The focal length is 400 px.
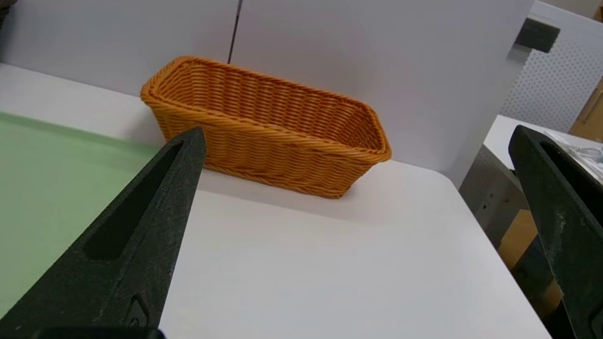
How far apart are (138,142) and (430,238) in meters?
0.39

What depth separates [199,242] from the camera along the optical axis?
386 millimetres

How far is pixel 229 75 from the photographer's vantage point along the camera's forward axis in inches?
23.10

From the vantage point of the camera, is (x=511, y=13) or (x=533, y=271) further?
(x=533, y=271)

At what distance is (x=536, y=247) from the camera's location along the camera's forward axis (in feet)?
5.28

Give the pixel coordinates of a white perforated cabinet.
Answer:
[564,77]

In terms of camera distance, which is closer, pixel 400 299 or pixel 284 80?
pixel 400 299

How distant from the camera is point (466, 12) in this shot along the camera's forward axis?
0.55 m

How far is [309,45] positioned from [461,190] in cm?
67.4

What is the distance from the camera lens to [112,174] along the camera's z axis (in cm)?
43.5

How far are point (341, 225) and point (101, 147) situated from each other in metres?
0.29

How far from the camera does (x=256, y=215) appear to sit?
17.39 inches

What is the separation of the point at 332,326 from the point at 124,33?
49.4 cm

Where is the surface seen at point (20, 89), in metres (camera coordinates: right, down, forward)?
(-0.377, -0.108, 0.548)

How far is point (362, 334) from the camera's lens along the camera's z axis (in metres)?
0.34

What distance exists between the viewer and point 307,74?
60.0cm

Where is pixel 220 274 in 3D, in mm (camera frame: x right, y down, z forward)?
(-71, 92, 357)

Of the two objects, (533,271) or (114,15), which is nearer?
(114,15)
